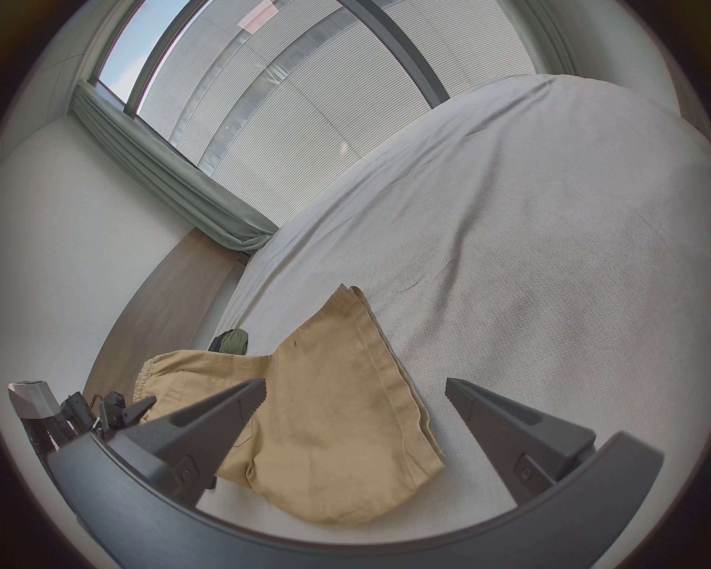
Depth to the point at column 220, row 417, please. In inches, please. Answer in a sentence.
The point at column 220, row 417 sits 2 inches from the camera.
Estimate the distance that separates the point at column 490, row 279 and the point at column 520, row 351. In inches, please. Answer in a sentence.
The distance from the point at column 490, row 279 to the point at column 520, row 351 is 3 inches.
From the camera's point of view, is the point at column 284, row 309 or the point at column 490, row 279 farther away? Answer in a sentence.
Of the pair the point at column 490, row 279 and the point at column 284, row 309, the one farther out is the point at column 284, row 309.
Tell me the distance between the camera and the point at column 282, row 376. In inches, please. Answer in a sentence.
Relative to the camera, the point at column 282, row 376 sits at a depth of 11 inches.
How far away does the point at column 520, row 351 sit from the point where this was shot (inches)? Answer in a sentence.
In camera coordinates, the point at column 520, row 351 has a depth of 4 inches.
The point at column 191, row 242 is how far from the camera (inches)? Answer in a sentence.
The point at column 191, row 242 has a depth from the camera of 40 inches.
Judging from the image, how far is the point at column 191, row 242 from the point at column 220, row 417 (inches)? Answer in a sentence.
The point at column 191, row 242 and the point at column 220, row 417 sit about 56 inches from each other.
